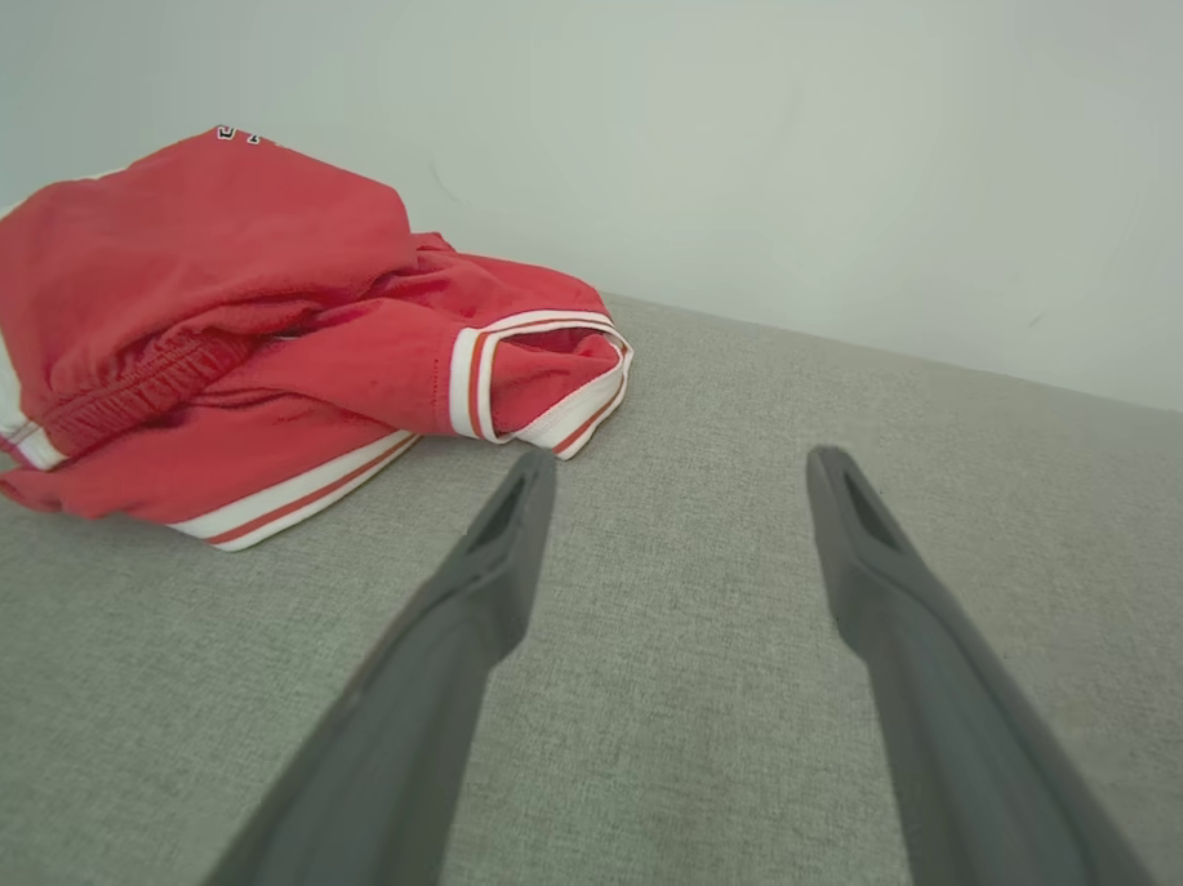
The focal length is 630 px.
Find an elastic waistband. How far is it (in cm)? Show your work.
Pixel: (127, 395)
Edge pixels: (55, 444), (230, 334)
Size in the image = sqrt((230 - 55)**2 + (444 - 334)**2) = 207 px
Physical size ~ 6.9 cm
Depth = focal length * physical size / size in the image = 630 * 6.9 / 207 = 21.0 cm
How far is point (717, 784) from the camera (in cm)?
18.0
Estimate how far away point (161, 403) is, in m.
0.209
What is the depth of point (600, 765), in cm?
18.1
